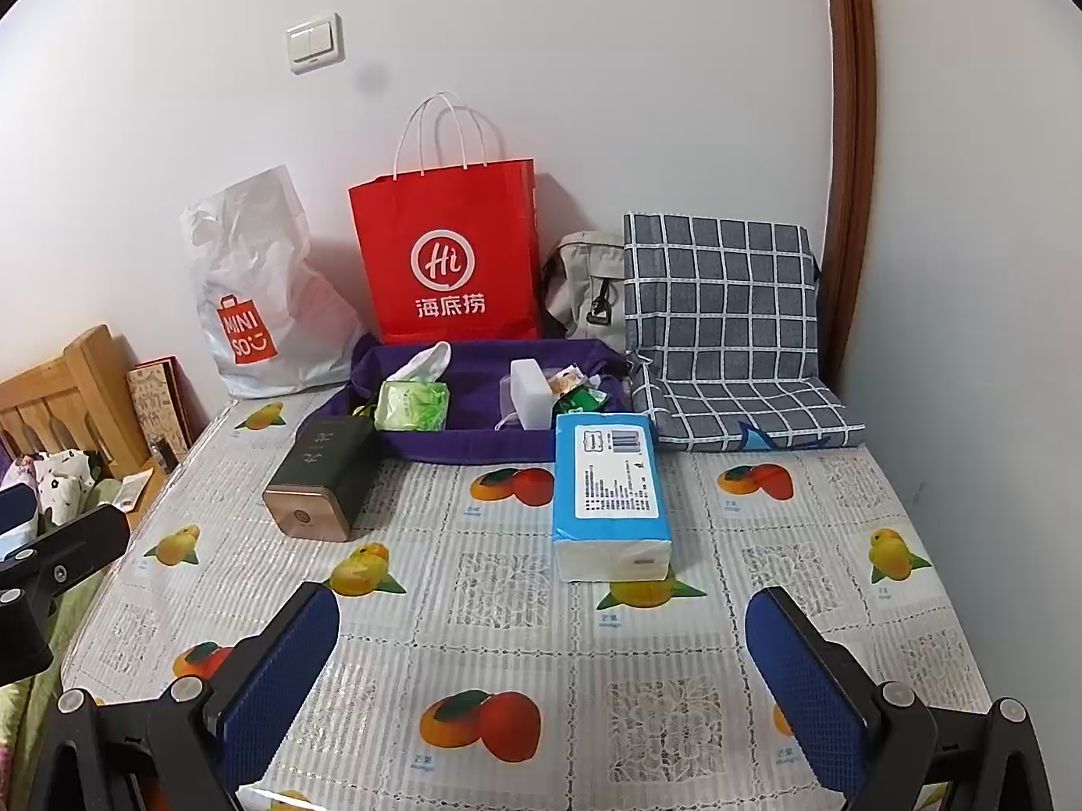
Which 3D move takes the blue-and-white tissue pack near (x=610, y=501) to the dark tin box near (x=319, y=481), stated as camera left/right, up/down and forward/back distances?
left 253mm, up 11mm, forward 28mm
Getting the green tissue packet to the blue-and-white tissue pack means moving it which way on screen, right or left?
right
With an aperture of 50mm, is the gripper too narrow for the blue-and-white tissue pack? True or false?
true
